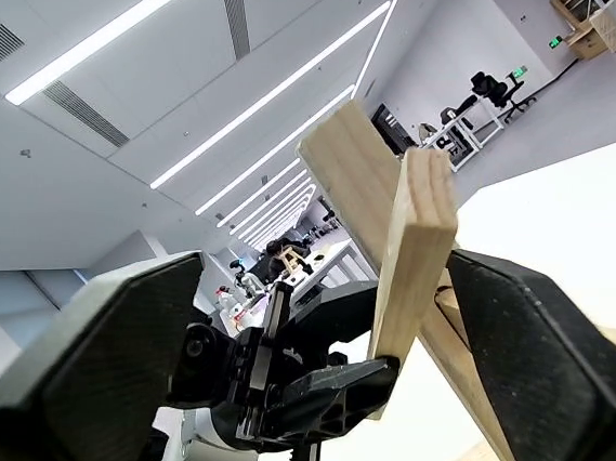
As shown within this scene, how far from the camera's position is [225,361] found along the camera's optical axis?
6.90 inches

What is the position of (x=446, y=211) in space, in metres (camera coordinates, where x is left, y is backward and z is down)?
(-0.032, -0.076, -0.004)

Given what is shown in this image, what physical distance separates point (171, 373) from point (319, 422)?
0.218 feet

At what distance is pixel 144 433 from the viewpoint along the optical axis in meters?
0.073

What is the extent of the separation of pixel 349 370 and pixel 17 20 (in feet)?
7.436

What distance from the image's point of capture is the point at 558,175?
508 mm

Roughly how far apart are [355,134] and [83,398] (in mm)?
128

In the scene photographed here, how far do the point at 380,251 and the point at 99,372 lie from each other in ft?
0.329

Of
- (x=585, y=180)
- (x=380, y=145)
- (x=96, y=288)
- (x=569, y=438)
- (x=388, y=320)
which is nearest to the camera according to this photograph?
(x=569, y=438)

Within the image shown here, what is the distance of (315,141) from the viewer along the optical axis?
14.7cm

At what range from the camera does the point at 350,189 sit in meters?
0.141

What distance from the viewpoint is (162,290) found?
0.079m

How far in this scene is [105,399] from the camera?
0.064m

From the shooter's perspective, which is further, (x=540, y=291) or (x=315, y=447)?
(x=315, y=447)

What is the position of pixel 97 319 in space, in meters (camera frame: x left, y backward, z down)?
(0.040, -0.062, 0.017)

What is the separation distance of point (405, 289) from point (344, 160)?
0.073 m

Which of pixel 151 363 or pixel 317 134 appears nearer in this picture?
pixel 151 363

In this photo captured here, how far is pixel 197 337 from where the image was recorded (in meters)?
0.171

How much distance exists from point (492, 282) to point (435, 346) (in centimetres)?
7.1

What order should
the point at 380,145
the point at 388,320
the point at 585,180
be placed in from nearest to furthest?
the point at 388,320, the point at 380,145, the point at 585,180

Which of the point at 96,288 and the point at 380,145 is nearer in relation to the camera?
the point at 96,288

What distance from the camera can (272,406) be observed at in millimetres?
143

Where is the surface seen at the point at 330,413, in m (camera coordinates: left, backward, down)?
(-0.008, -0.118, 0.067)
